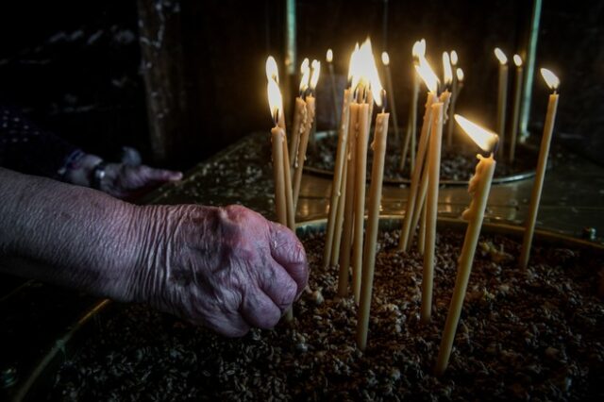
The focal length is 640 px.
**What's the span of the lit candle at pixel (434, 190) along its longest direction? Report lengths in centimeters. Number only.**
18.8

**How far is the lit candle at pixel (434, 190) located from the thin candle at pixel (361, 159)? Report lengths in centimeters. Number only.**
5.5

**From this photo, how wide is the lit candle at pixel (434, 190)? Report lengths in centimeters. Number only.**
0.7

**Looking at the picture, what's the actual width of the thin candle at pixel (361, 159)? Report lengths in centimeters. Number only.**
0.7

